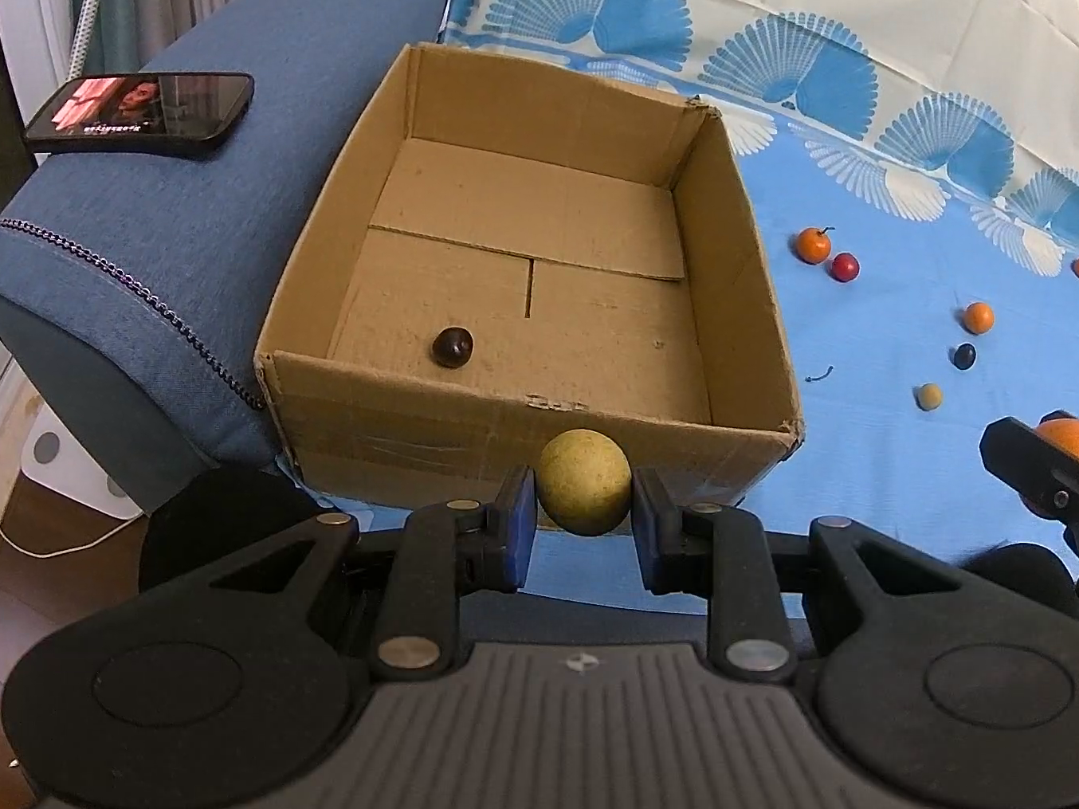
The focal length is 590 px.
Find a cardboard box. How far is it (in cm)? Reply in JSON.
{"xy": [565, 215], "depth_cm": 50.7}
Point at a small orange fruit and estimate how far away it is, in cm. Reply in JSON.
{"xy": [977, 320], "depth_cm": 58.4}
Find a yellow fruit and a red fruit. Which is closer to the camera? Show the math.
Yellow fruit: at (583, 471), depth ≈ 13.4 cm
Red fruit: at (844, 266), depth ≈ 57.8 cm
Compare the depths: 13.4 < 57.8
Closer: yellow fruit
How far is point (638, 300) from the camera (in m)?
0.466
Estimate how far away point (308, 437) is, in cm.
28.7
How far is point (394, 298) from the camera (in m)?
0.406
